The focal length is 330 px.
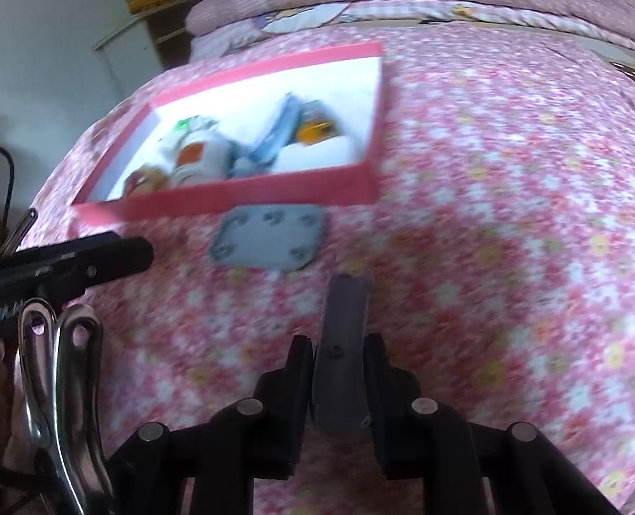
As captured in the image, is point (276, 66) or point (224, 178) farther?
point (276, 66)

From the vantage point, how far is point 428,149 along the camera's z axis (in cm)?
20.1

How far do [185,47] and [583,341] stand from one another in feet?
5.766

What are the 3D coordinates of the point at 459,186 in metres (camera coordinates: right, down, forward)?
(0.082, -0.042, 0.176)

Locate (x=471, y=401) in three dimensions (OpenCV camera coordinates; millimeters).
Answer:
(62, 59, 114)

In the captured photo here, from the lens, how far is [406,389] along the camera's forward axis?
0.086 metres

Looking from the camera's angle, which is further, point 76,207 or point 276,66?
point 276,66

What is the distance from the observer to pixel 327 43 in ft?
1.328

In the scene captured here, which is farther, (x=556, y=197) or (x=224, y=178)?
(x=224, y=178)

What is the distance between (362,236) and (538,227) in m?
0.097

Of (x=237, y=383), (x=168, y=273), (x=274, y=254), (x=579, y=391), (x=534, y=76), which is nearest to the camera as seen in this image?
(x=579, y=391)

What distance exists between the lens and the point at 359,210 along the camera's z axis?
0.186m

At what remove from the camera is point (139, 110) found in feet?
1.057

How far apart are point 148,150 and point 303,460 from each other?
1.099 feet

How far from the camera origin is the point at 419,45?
372 millimetres

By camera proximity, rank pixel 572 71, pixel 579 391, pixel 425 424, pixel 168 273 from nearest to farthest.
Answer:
1. pixel 425 424
2. pixel 579 391
3. pixel 168 273
4. pixel 572 71

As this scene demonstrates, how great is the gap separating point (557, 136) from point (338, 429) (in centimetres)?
22.9

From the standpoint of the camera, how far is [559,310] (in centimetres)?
12.0

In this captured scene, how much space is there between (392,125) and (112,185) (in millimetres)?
286

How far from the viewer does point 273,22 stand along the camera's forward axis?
0.697m

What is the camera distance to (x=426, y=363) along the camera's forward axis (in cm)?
13.1

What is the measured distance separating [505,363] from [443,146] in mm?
144

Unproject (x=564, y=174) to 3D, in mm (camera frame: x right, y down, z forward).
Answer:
(150, -52, 155)
